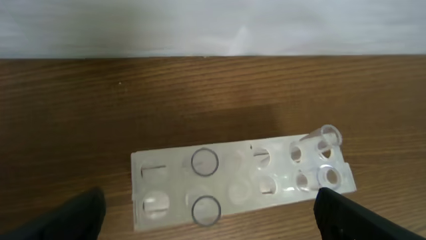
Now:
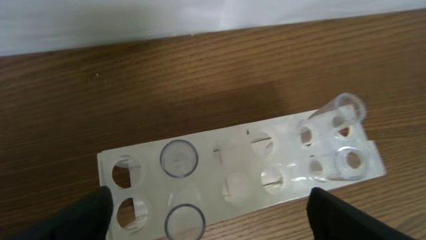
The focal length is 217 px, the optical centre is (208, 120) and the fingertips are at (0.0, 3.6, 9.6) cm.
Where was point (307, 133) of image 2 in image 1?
[298, 152]
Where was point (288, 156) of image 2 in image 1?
[281, 169]
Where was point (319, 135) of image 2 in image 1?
[307, 155]
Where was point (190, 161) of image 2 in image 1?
[213, 165]
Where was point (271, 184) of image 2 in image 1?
[263, 193]
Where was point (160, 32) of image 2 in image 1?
[177, 51]
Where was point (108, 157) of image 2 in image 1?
[140, 156]
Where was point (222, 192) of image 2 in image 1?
[228, 193]
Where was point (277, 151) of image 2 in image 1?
[273, 164]
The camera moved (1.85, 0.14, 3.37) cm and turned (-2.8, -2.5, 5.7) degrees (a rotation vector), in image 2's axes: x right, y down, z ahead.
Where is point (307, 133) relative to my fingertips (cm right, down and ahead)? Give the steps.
In image 1: (298, 152)
Lens distortion: small
Without the rotation = (298, 152) rotated by (2.8, 2.5, -5.7) degrees = (311, 132)
Parallax in x = 311 - 307 = 4 px, too small to triangulate
Depth by eye ≈ 15.0 cm
Right of the camera = (x - centre x) · depth / focal length = (307 - 208) · 15.0 / 217 = 6.8 cm
Down from the camera = (y - centre y) · depth / focal length = (133 - 120) · 15.0 / 217 = 0.9 cm
From the fingertips = (right, down, depth) - fingertips = (6.8, 0.9, 15.0) - (0.0, 3.6, 9.6) = (6.8, -2.7, 5.4) cm
Would closing now pinch that exact spot? no
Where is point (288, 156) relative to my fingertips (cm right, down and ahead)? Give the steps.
In image 1: (281, 169)
Lens distortion: small
Without the rotation = (281, 169) rotated by (2.8, 2.5, -5.7) degrees = (295, 151)
Parallax in x = 295 - 288 = 7 px, too small to triangulate
Depth by eye ≈ 14.5 cm
Right of the camera = (x - centre x) · depth / focal length = (288 - 208) · 14.5 / 217 = 5.3 cm
Down from the camera = (y - centre y) · depth / focal length = (156 - 120) · 14.5 / 217 = 2.4 cm
From the fingertips = (right, down, depth) - fingertips = (5.3, 2.4, 14.5) - (0.0, 3.6, 9.6) = (5.3, -1.2, 4.9) cm
Would closing now pinch that exact spot? no
